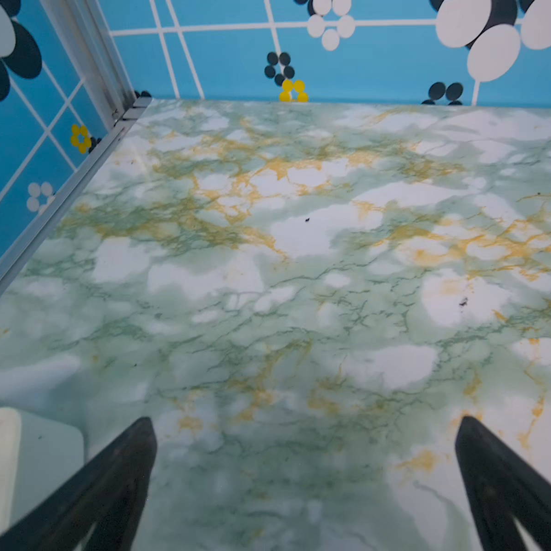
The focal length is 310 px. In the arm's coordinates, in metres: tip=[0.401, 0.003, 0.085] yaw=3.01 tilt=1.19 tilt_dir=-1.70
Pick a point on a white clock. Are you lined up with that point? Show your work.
White clock: pixel (7, 456)
Where the gripper would land, going straight down: (302, 475)
Offset right in the picture ≈ -0.117 m
Offset up in the picture ≈ 0.002 m
Picture right, in the arm's axes = (cos(yaw), sin(yaw)) = (cos(3.01), sin(3.01)) = (-0.991, 0.131)
Picture up, in the arm's axes = (-sin(yaw), cos(yaw)) = (-0.131, -0.991)
Move = offset right * picture right + offset up * picture up = -0.117 * (-0.991, 0.131) + 0.002 * (-0.131, -0.991) = (0.116, -0.017) m
New position = tip + move = (0.401, 0.003) + (0.116, -0.017) = (0.517, -0.014) m
Distance to move = sqrt(0.116^2 + (-0.017)^2) = 0.117 m
Lined up (within 0.02 m)? 0.117 >= 0.02, so no
